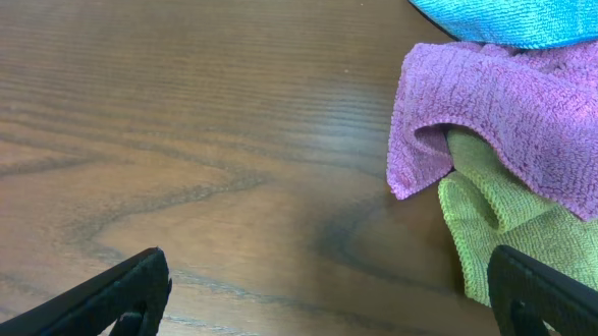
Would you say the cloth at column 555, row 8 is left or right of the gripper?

The cloth at column 555, row 8? right.

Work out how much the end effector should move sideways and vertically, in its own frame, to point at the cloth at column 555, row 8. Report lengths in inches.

Shift 4.8 inches right and 2.7 inches up.

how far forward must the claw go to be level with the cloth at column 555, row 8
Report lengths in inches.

About 4.6 inches.

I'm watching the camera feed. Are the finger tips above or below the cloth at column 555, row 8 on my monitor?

In the camera image, the finger tips are below the cloth at column 555, row 8.

